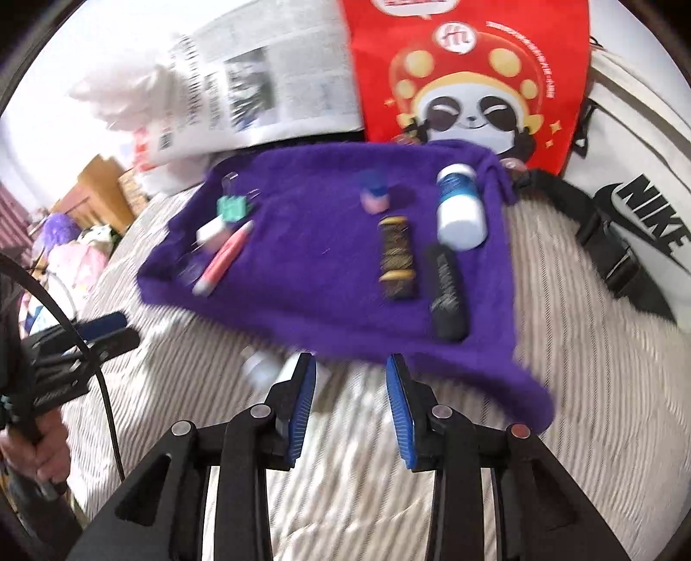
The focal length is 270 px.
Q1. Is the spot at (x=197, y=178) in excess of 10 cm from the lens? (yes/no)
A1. Yes

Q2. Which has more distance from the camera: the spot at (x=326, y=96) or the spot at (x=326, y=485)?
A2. spot at (x=326, y=96)

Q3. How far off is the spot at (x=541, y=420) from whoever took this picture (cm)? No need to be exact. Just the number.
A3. 12

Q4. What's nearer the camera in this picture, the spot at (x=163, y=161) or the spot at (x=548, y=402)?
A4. spot at (x=548, y=402)

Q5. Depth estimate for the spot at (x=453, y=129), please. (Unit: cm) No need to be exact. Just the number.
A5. 21

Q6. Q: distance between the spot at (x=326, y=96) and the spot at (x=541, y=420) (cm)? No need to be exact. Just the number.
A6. 34

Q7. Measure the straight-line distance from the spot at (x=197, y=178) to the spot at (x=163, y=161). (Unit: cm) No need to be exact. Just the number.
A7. 12

